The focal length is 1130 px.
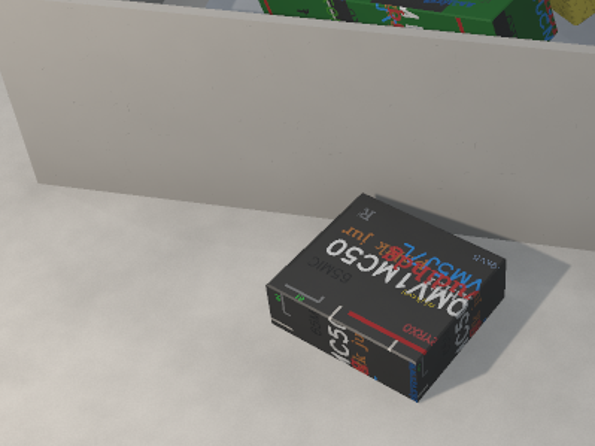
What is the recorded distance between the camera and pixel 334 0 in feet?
2.03

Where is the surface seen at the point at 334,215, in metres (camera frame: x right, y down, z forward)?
(0.019, -0.004, 0.585)

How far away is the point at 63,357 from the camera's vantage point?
21.26 inches

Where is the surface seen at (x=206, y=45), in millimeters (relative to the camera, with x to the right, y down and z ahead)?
(-42, -82, 529)

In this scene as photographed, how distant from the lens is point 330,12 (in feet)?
2.06

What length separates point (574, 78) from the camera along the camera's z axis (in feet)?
1.59

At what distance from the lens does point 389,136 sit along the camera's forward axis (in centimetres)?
53.7

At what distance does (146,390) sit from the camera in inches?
20.51

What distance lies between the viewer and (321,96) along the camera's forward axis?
0.53 metres

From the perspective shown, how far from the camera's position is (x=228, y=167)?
0.58 meters

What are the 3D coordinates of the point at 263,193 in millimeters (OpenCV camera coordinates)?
(-17, -15, 588)

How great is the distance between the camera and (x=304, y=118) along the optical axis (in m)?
0.54
